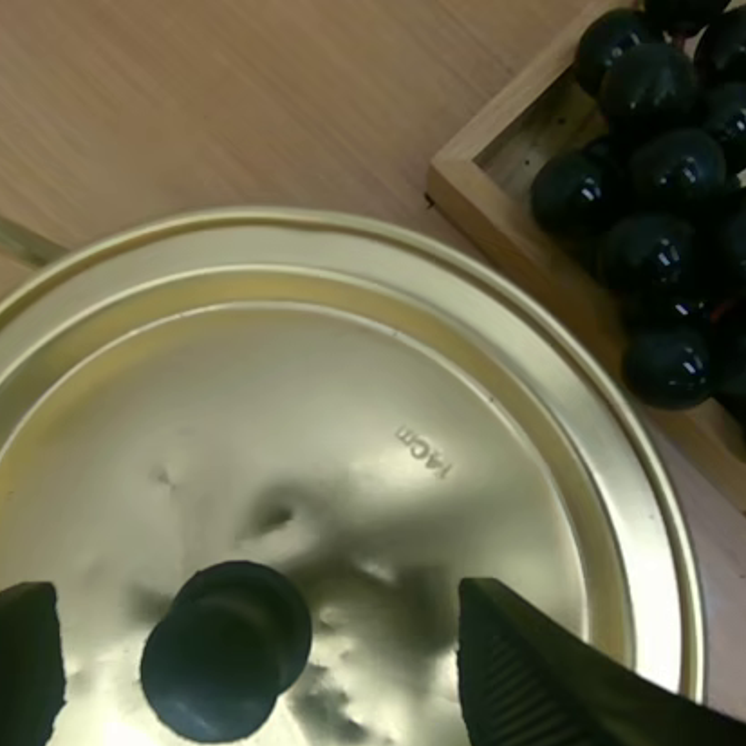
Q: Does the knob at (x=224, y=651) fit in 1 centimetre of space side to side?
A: no
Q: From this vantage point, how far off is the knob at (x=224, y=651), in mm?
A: The depth is 113 millimetres.
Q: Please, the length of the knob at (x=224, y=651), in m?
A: Best guess, 0.034 metres.
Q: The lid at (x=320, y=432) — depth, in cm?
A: It's about 14.3 centimetres away.
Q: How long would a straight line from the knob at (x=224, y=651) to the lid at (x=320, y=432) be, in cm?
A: I'd say 4.8 centimetres.
